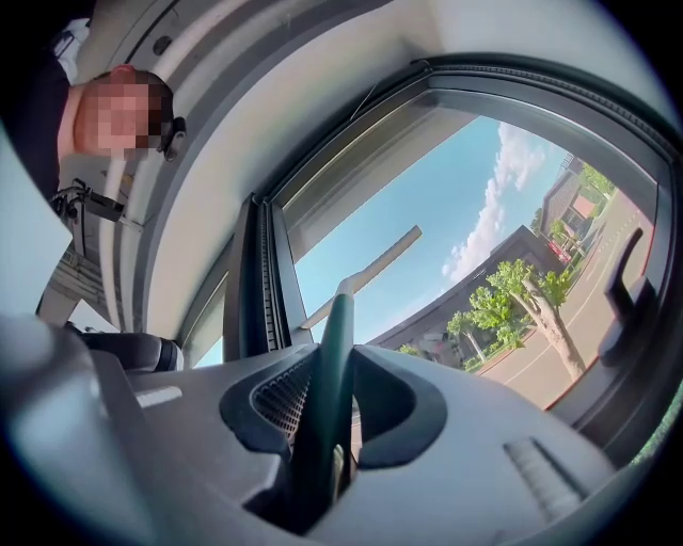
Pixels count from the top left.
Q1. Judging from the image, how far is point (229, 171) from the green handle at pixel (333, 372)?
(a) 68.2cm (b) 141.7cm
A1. a

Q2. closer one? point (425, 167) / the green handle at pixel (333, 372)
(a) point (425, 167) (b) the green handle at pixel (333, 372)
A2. b

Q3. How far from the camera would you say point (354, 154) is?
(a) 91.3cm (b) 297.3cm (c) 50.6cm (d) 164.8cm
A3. c

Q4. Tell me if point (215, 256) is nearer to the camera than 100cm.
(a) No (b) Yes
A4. b

